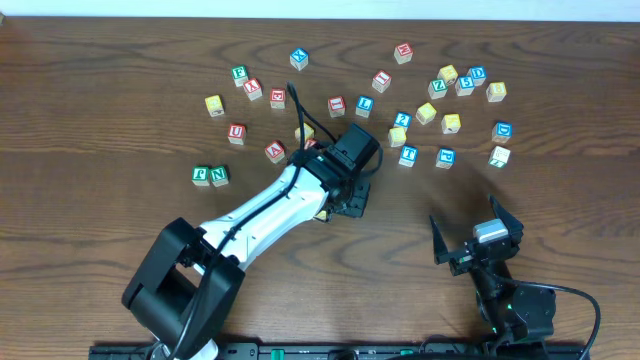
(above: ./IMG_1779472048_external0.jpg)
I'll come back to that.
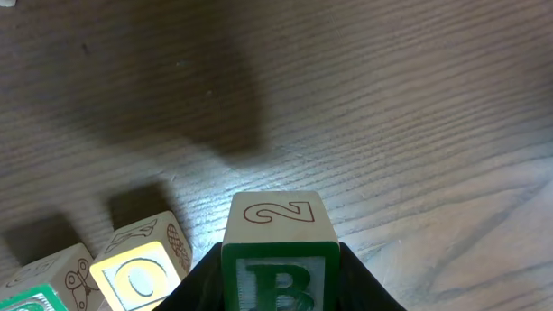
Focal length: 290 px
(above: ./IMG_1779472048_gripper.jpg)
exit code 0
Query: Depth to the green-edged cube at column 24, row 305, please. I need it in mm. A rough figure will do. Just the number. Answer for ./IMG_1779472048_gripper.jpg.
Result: 110
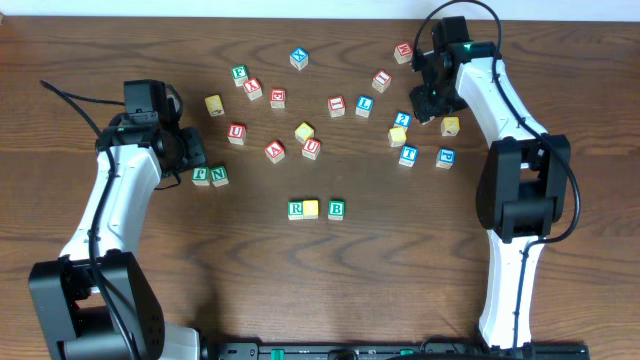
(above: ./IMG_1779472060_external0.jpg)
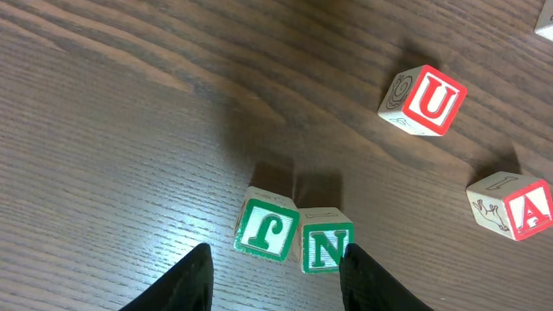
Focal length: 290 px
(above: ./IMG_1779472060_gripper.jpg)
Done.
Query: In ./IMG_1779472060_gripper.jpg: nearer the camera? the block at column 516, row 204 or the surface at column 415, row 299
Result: surface at column 415, row 299
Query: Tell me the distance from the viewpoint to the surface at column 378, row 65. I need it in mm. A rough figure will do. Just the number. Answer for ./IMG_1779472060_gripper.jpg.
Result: 187
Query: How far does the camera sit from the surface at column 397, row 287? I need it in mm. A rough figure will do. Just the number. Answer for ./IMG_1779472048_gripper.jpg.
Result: 181
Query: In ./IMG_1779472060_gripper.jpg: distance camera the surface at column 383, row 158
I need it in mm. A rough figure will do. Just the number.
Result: 193
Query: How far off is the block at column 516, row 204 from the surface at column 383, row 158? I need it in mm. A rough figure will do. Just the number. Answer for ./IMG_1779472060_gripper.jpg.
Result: 80
